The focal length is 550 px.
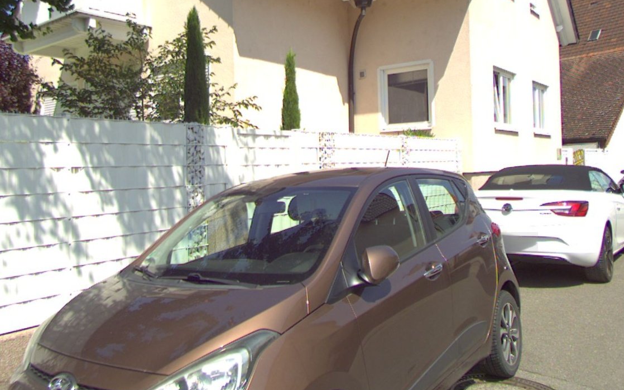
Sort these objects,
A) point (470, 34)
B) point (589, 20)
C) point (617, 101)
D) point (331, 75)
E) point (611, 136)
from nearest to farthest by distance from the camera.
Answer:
point (470, 34) < point (331, 75) < point (611, 136) < point (617, 101) < point (589, 20)

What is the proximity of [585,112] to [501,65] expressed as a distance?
11803 millimetres

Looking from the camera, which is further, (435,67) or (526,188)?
(435,67)

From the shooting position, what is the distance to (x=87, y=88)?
730 centimetres

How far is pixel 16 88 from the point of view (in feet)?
42.3

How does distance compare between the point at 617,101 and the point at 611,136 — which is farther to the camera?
the point at 617,101

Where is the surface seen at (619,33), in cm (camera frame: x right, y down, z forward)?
(1401, -720, 2697)

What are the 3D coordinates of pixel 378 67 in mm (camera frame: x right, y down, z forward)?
(1475, -2756, 12578)

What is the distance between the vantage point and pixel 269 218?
13.8 feet

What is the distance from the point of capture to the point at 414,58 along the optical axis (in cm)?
1209

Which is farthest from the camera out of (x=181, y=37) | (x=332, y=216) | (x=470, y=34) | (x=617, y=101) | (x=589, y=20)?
(x=589, y=20)

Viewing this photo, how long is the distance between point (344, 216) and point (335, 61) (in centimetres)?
839

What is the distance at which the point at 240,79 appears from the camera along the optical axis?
9877 millimetres

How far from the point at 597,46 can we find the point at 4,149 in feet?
94.3

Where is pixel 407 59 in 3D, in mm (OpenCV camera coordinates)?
(2038, -2818, 12170)

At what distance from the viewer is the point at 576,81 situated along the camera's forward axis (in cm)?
2541

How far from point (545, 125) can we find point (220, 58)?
10.7m

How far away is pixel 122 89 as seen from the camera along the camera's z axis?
26.0ft

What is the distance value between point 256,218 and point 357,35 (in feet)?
31.2

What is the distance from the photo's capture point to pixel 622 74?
24118 mm

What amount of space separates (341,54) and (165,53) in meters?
6.00

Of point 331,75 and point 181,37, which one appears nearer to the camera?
point 181,37

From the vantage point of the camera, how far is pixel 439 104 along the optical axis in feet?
38.9
